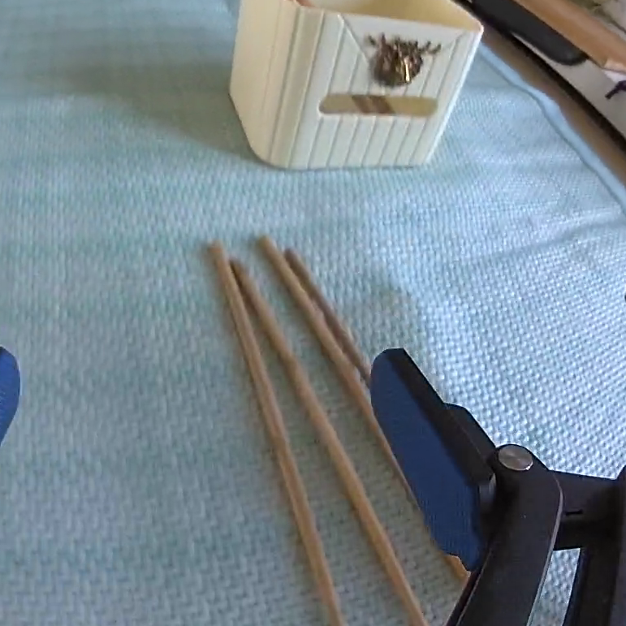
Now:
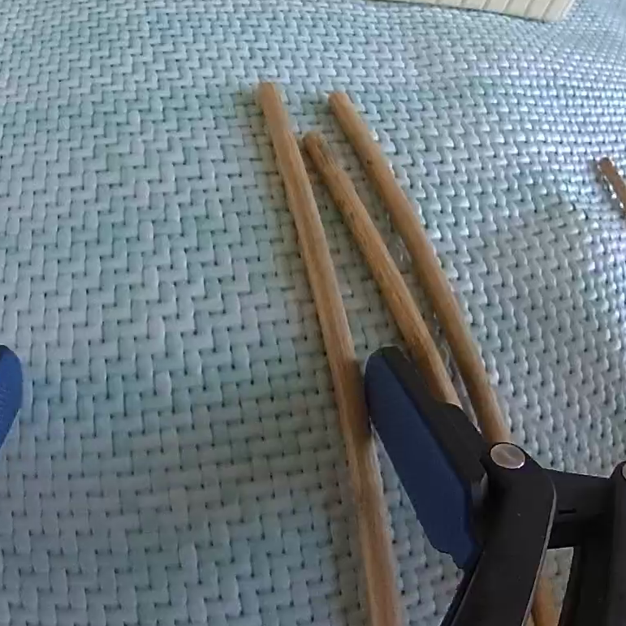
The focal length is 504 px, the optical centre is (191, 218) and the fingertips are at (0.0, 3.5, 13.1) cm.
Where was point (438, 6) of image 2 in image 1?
[327, 169]
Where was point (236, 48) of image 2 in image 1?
[195, 208]
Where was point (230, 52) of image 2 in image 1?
[191, 211]
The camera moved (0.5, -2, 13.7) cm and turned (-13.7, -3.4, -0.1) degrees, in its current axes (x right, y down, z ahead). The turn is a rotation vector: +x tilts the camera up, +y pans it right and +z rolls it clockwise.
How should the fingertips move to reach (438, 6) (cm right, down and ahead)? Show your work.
Same point in image 1: (327, 169)
Lens distortion: too large to triangulate
Estimated depth ≈ 20.7 cm
Right of the camera ≈ 12.0 cm
Down from the camera ≈ -10.3 cm
Offset = (right, down, depth) - fingertips = (12.0, -10.3, 20.7) - (0.0, 3.5, 13.1) = (12.0, -13.8, 7.6) cm
Would closing now pinch that exact spot? no
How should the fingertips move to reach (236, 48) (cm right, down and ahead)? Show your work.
Same point in image 1: (195, 208)
Lens distortion: too large to triangulate
Estimated depth ≈ 18.0 cm
Right of the camera ≈ 1.7 cm
Down from the camera ≈ -6.4 cm
Offset = (right, down, depth) - fingertips = (1.7, -6.4, 18.0) - (0.0, 3.5, 13.1) = (1.7, -9.9, 4.9) cm
Would closing now pinch that exact spot? no
